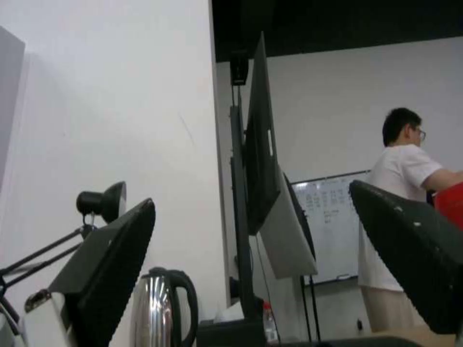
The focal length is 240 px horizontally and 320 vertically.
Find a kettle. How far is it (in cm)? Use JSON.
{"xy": [156, 319], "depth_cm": 71.7}
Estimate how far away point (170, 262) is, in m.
0.886
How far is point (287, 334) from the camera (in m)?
2.633
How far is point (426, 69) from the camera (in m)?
3.483
